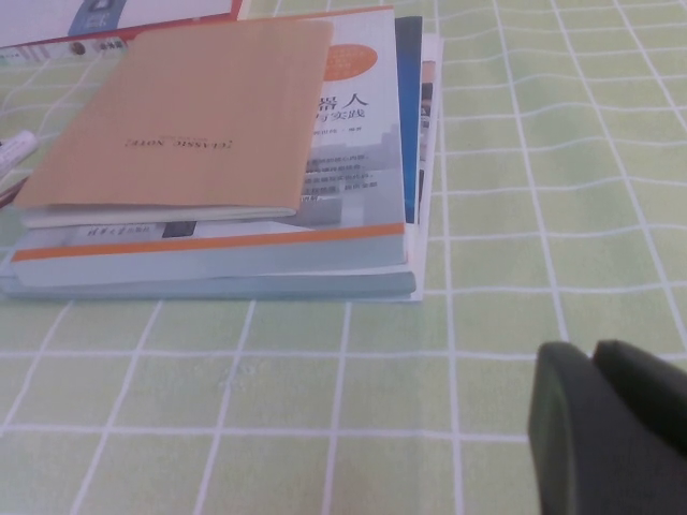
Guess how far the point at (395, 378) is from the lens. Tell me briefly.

Somewhere near 27.9 cm.

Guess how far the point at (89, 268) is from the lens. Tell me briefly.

Somewhere near 33.1 cm.

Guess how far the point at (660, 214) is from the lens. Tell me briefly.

Somewhere near 33.2 cm.

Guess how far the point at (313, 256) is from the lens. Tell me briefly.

Somewhere near 30.8 cm.

